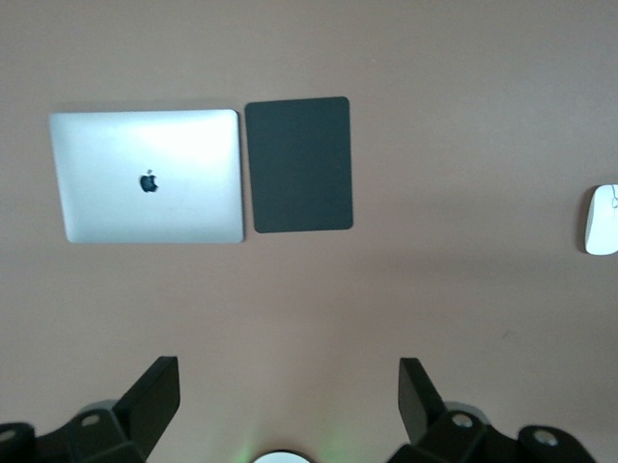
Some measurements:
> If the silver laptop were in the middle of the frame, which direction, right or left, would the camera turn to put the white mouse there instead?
Right
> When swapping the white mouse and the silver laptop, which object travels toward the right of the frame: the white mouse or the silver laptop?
The silver laptop
